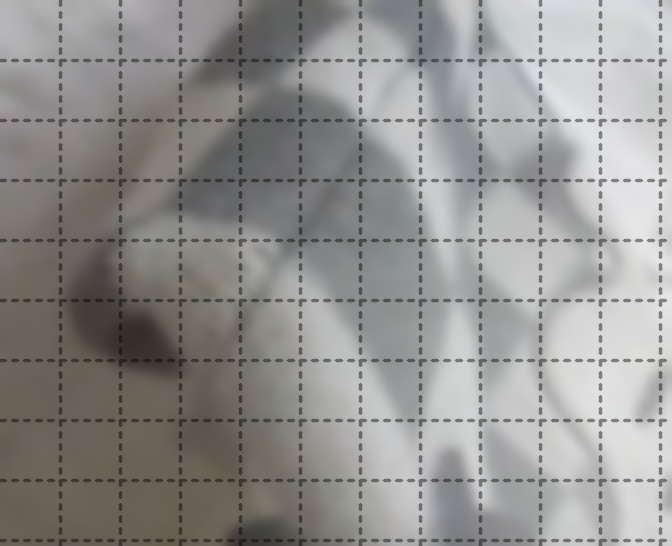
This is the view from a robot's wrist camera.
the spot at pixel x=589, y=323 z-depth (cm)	24.3
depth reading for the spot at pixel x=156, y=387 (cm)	21.6
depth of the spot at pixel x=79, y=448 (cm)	19.7
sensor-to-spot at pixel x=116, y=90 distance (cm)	25.0
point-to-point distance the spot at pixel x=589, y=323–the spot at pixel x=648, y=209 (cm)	19.5
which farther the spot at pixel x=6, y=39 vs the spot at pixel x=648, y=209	spot at pixel x=648, y=209
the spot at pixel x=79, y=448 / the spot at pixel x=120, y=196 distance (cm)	9.7
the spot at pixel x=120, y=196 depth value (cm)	22.9
